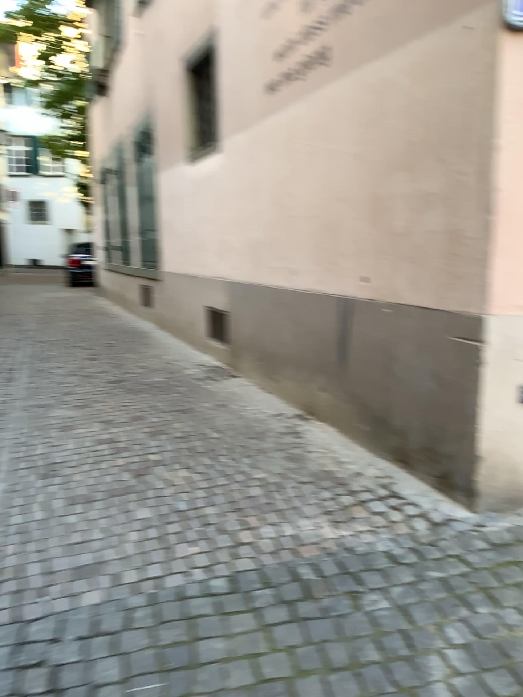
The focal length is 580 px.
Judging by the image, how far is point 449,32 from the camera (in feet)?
8.51

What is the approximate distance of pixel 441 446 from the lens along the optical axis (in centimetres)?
295

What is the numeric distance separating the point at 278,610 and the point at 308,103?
10.1 ft

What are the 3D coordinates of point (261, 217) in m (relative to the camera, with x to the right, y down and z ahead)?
(0.01, -0.94, 4.42)

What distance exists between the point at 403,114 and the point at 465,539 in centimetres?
209

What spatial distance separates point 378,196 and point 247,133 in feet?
5.71

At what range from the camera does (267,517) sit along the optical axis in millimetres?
2713

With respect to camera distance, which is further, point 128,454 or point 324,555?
point 128,454

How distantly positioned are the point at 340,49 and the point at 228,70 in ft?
6.16

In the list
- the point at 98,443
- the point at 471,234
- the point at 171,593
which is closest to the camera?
the point at 171,593

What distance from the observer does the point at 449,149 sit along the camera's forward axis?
266 cm

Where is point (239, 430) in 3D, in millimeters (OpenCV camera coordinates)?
(-140, 606, 3918)

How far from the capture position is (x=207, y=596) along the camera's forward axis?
6.98ft

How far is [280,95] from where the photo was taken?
13.5ft

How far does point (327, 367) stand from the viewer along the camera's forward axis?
3.93m

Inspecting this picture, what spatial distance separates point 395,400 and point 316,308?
0.95m

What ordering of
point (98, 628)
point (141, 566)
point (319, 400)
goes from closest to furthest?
point (98, 628) < point (141, 566) < point (319, 400)

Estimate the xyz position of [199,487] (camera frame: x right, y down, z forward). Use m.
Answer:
(-0.33, 0.78, 3.06)

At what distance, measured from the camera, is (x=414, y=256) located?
9.66 feet

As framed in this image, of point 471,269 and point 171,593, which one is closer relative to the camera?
point 171,593

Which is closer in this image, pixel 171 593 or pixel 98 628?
pixel 98 628

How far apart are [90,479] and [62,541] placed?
663 millimetres

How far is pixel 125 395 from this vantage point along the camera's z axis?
186 inches
